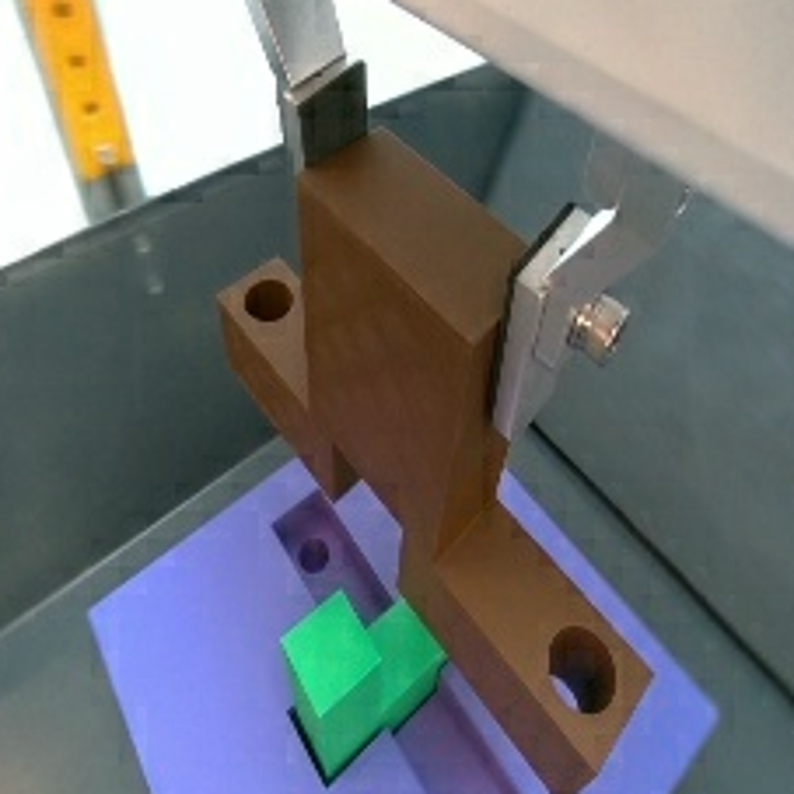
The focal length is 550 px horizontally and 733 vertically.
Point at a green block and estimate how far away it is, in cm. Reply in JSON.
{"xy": [348, 662], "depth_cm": 21.9}
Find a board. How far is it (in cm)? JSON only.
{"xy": [197, 694], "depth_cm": 26.3}
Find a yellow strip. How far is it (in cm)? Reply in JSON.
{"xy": [78, 78], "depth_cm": 30.4}
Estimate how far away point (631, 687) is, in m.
0.15
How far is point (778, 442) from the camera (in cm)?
33.2
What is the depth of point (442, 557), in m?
0.17
